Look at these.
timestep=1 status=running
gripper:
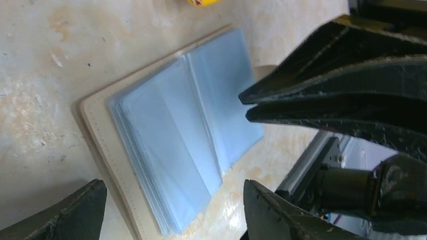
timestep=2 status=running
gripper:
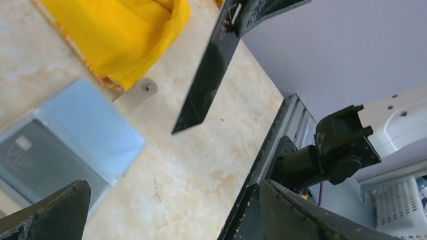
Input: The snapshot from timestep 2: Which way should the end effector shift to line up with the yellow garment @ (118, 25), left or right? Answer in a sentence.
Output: Compared with the jaws, the yellow garment @ (118, 25) is off to the left.
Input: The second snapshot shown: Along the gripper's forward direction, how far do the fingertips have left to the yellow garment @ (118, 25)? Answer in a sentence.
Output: The approach depth from the fingertips to the yellow garment @ (118, 25) is about 28.1cm.
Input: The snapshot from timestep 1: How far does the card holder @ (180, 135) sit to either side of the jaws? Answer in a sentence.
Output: For the fingers to line up with the card holder @ (180, 135), the hand should shift 0.4cm to the right.
